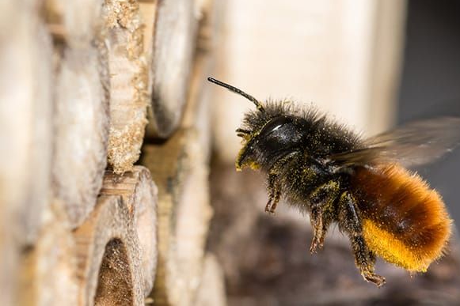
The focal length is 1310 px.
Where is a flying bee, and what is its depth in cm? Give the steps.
Location: (355, 179)
Edge pixels: (210, 80), (450, 224)
Size in pixels = √((450 - 210)² + (224 - 80)²) = 280 px
Actual size ≈ 1.4 cm
Depth = focal length × actual size / size in pixels = 1310 × 1.4 / 280 = 6.5 cm
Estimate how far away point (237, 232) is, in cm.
8.9
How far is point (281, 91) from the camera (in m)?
0.10
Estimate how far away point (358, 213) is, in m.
0.07
